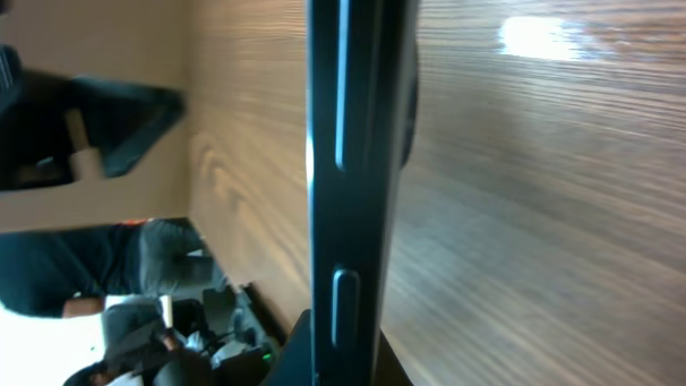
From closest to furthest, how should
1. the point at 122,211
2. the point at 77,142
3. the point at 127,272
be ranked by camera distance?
1. the point at 77,142
2. the point at 122,211
3. the point at 127,272

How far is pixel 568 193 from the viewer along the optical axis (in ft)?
0.588

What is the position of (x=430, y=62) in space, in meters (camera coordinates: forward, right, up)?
(0.242, 0.058, 0.086)

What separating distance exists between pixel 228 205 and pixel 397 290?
41.7 cm

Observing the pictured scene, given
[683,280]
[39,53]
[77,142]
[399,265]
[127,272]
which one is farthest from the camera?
[127,272]

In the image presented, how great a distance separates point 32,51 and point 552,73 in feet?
2.736

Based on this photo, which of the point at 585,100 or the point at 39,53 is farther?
the point at 39,53

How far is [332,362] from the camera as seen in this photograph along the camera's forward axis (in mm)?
61

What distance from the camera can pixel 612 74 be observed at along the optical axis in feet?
0.524

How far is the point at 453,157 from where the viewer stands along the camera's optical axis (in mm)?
234

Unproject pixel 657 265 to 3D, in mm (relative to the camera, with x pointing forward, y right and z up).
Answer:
(153, 131, -30)

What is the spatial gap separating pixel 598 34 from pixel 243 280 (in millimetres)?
554

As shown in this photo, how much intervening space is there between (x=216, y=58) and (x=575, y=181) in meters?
0.582

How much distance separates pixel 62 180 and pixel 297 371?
0.238 meters

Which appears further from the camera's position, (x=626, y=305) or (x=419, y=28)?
(x=419, y=28)

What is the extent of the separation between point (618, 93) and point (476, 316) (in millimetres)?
144

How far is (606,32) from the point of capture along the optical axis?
160 mm

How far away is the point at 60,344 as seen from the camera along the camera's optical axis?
2.362 m

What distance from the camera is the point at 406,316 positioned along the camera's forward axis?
0.282 meters

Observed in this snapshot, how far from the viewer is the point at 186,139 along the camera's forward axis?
0.828 metres

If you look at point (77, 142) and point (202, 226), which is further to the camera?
point (202, 226)

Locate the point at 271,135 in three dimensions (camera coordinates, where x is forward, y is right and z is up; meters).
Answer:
(0.455, -0.089, 0.072)

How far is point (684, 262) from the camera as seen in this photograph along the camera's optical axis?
0.146 meters
